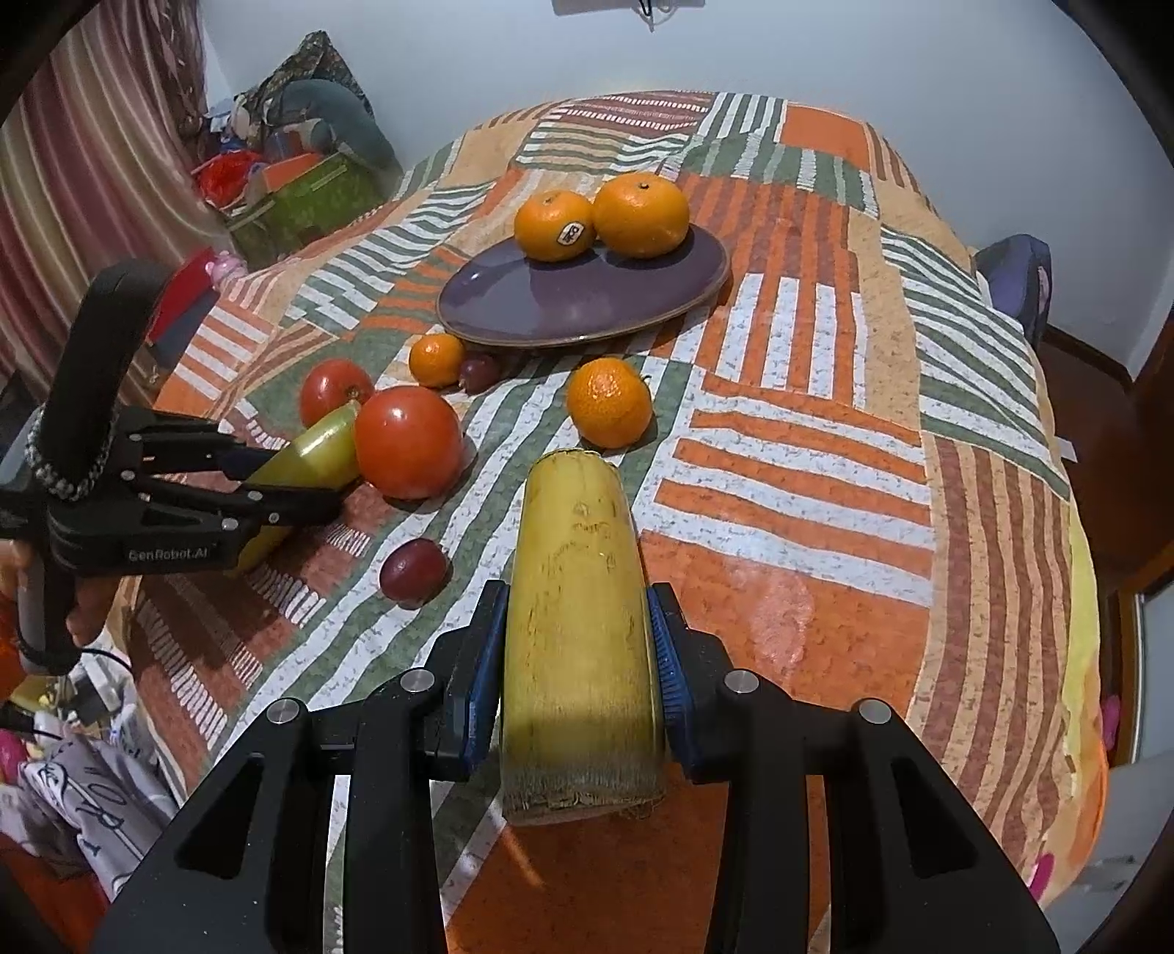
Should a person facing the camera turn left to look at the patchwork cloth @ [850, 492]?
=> Yes
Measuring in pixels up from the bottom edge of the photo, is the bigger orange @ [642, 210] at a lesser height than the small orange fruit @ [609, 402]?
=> No
